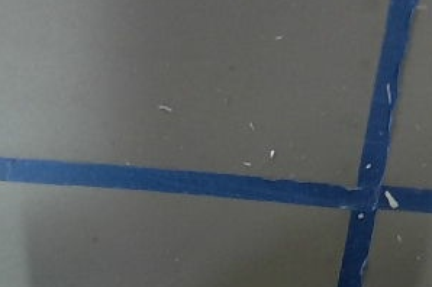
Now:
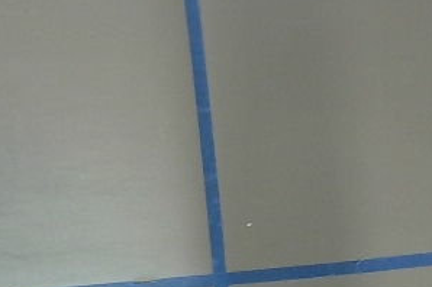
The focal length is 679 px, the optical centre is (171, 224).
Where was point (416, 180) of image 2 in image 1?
[126, 29]
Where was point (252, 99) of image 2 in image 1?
out of view
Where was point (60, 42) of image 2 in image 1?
out of view
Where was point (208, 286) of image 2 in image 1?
out of view
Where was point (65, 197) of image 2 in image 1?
out of view
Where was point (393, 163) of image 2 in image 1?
out of view
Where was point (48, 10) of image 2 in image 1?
out of view
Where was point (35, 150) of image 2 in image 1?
out of view
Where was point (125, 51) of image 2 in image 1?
out of view
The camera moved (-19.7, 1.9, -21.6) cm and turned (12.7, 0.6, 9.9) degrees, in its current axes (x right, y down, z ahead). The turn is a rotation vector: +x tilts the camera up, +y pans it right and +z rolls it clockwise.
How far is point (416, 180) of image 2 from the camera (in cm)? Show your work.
Same point in image 1: (126, 29)
Lens distortion: small
Corrected for the turn = (126, 29) rotated by (-12.7, -0.6, -9.9) degrees = (102, 194)
Parallax in x = 102 - 416 = -314 px
Pixels from centre = 102 - 171 = -69 px
Depth = (focal length × move right - pixels from centre × move ahead) / parallax = (679 × (-19.7) - (-69) × (-21.6)) / (-314) = (-13376.3 - 1490.4) / (-314) = -14866.7 / (-314) = 47.3 cm
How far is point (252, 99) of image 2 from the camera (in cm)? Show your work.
Same point in image 1: out of view, so can't triangulate
Depth ≈ 46.5 cm
